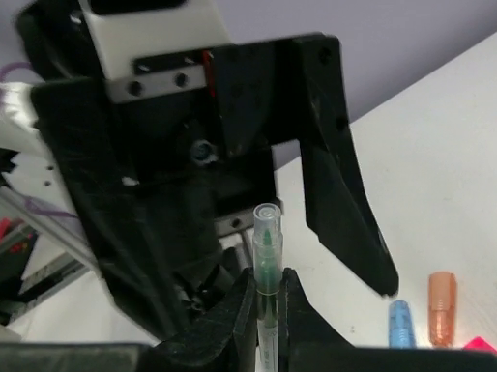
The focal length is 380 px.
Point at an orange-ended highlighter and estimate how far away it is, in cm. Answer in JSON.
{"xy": [443, 282], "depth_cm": 40.8}
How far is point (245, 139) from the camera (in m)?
0.185
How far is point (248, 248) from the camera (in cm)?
61.5
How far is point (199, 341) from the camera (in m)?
0.078
